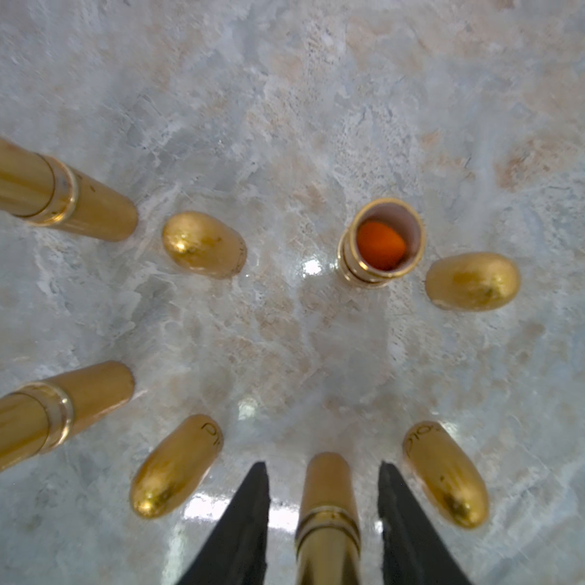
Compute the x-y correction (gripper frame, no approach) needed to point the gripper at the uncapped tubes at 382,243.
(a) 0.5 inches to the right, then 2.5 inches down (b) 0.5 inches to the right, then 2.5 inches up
b
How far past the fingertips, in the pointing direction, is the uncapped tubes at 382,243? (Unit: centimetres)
0.9 centimetres
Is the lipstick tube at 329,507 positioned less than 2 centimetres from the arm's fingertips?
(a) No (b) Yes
b
